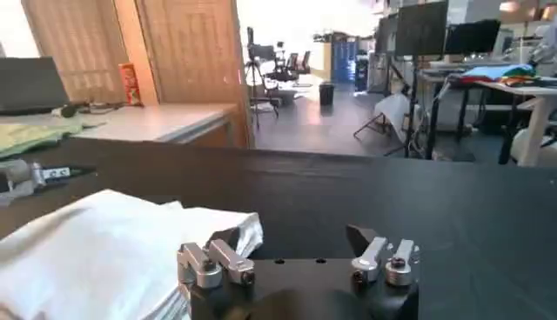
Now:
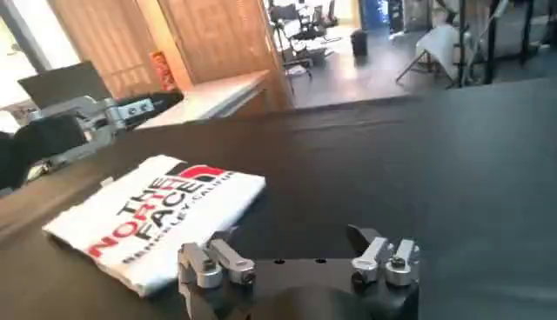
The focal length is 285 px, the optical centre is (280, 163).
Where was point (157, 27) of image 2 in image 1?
[133, 40]
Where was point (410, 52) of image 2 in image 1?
[369, 111]
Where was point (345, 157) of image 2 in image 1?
[291, 203]
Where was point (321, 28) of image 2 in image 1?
[294, 73]
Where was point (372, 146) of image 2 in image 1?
[317, 197]
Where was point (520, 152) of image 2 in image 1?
[435, 222]
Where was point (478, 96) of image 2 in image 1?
[412, 166]
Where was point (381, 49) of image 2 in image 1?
[345, 103]
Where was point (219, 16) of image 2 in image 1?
[197, 43]
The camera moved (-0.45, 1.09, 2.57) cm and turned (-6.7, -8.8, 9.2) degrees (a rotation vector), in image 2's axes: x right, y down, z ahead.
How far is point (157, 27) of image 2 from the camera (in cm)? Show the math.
Match in image 1: (133, 40)
Lens distortion: small
Corrected for the turn = (133, 40) rotated by (6.7, 8.8, -9.2) degrees = (159, 31)
Disparity in y = 31 - 27 = 4 px, too small to triangulate
Depth by eye: about 153.6 cm
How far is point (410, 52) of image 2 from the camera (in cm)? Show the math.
Match in image 1: (369, 111)
Lens distortion: small
Corrected for the turn = (369, 111) rotated by (6.7, 8.8, -9.2) degrees = (410, 53)
Disparity in y = 53 - 52 = 1 px, too small to triangulate
Depth by eye: about 413.8 cm
